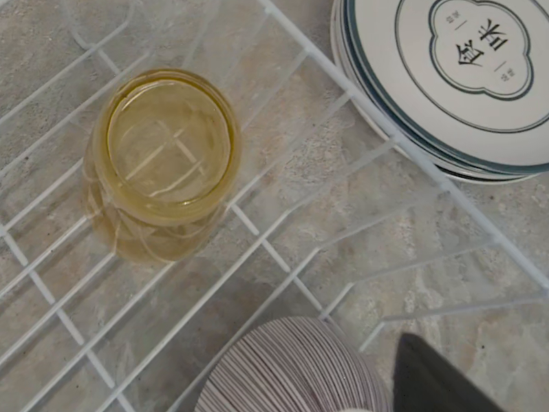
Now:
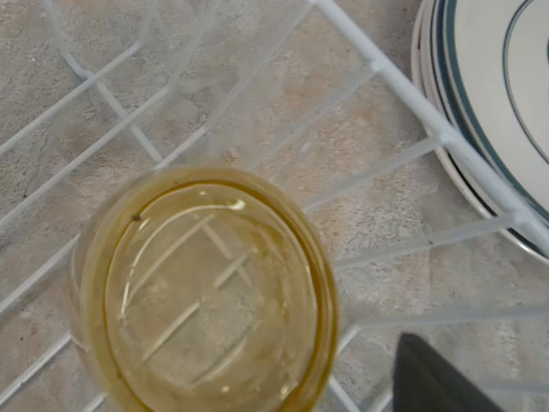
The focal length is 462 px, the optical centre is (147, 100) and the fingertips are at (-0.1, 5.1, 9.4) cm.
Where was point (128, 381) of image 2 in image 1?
[122, 187]
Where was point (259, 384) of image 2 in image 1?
[196, 186]
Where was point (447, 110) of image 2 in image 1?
[351, 62]
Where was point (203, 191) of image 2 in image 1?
[164, 83]
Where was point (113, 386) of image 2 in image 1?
[114, 189]
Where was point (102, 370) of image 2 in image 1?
[108, 178]
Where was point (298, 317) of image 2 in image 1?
[219, 152]
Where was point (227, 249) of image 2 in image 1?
[179, 118]
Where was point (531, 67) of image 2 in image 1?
[416, 31]
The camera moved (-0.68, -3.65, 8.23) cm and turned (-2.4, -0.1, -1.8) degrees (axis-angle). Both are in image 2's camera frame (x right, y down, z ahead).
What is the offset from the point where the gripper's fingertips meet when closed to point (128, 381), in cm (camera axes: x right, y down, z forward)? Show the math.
Match in image 1: (122, 187)
Lens distortion: small
With the camera's turn undone = (122, 187) rotated by (2.4, 0.1, 1.8) degrees = (121, 166)
Parallax in y = 166 − 381 = -215 px
Pixels from centre = 166 − 100 = 66 px
Depth = (focal length × move down − pixels from centre × move ahead) / parallax = (462 × (-3.65) − 66 × 8.23) / (-215) = (-1686.3 − 543.18) / (-215) = -2229.48 / (-215) = 10.4 cm
Right of the camera ≈ -0.4 cm
Down from the camera ≈ 5.9 cm
From the fingertips = (right, down, depth) − fingertips = (-0.4, 5.9, 10.4) − (-0.1, 5.1, 9.4) = (-0.3, 0.8, 1.0) cm
Is that point where the fingertips would close? maybe
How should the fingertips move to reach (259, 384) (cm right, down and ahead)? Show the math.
Match in image 1: (196, 186)
Lens distortion: small
With the camera's turn undone = (196, 186) rotated by (2.4, 0.1, 1.8) degrees = (194, 168)
Parallax in y = 168 − 384 = -216 px
Pixels from centre = 168 − 100 = 68 px
Depth = (focal length × move down − pixels from centre × move ahead) / parallax = (462 × (-3.65) − 68 × 8.23) / (-216) = (-1686.3 − 559.64) / (-216) = -2245.94 / (-216) = 10.4 cm
Right of the camera ≈ 2.5 cm
Down from the camera ≈ 6.0 cm
From the fingertips = (right, down, depth) − fingertips = (2.5, 6.0, 10.4) − (-0.1, 5.1, 9.4) = (2.6, 0.9, 1.0) cm
Is that point where the fingertips would close? maybe
